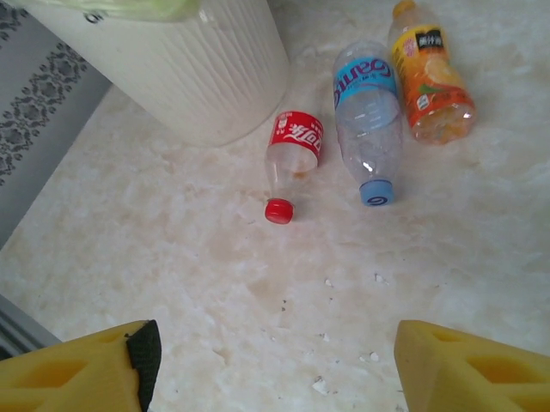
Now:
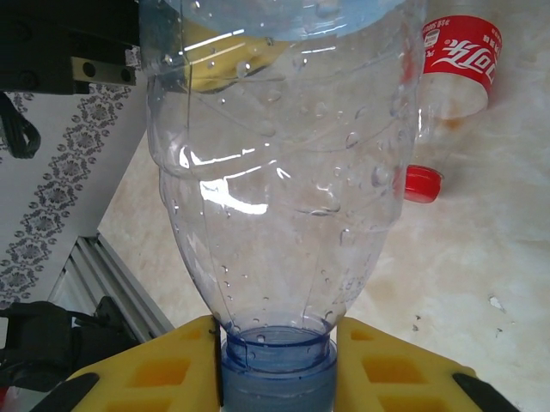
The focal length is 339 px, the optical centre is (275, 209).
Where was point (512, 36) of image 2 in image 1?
[331, 125]
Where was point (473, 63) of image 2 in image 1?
[306, 139]
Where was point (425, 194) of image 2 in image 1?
[284, 217]
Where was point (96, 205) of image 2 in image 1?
out of view
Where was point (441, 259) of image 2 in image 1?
[297, 261]
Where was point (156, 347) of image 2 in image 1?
on the gripper
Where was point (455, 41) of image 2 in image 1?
[295, 125]
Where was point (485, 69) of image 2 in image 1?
[313, 142]
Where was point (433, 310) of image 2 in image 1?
[293, 294]
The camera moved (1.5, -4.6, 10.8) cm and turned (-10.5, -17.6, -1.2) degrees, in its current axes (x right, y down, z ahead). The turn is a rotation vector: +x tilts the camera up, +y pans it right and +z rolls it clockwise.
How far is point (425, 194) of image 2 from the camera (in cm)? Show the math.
Match in image 1: (284, 217)
Lens distortion: small
Corrected for the turn = (284, 217) rotated by (10.5, 17.6, 1.2) degrees = (394, 154)
Parallax in y = 154 − 194 = -40 px
Pixels from centre = 154 − 209 = -55 px
Depth = (focal length × move down − pixels from centre × move ahead) / parallax = (339 × (-4.6) − (-55) × 10.8) / (-40) = (-1559.4 − (-594)) / (-40) = -965.4 / (-40) = 24.1 cm
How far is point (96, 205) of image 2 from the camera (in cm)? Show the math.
Match in image 1: out of view, so can't triangulate
Depth ≈ 69.0 cm
